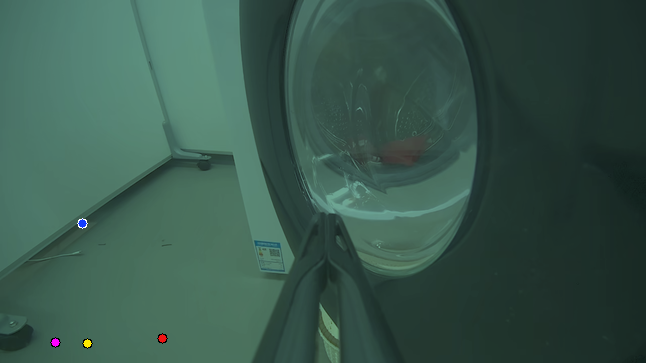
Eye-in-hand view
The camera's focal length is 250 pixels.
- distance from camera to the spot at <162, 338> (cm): 43.3
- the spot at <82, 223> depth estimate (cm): 59.0
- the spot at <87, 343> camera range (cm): 39.8
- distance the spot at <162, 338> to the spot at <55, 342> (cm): 17.3
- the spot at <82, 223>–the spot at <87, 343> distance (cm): 33.1
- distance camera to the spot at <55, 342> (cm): 38.6
